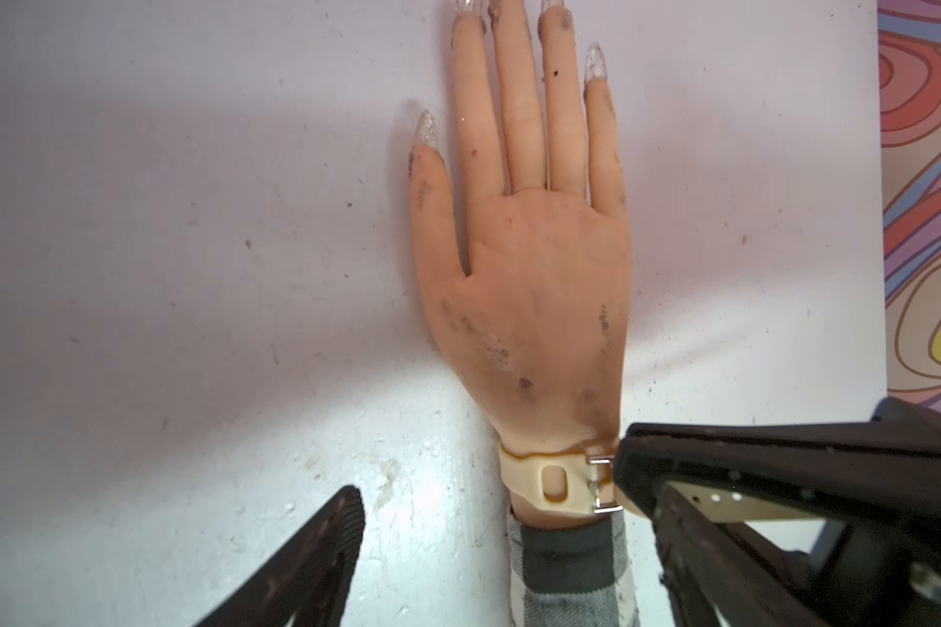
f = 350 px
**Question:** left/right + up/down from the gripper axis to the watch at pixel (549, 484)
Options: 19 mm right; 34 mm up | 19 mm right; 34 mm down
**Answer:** 19 mm right; 34 mm down

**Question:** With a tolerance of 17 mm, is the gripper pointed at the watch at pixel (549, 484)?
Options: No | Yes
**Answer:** No

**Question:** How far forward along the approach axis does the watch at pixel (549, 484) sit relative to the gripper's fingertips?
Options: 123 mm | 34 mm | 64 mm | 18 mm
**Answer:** 34 mm

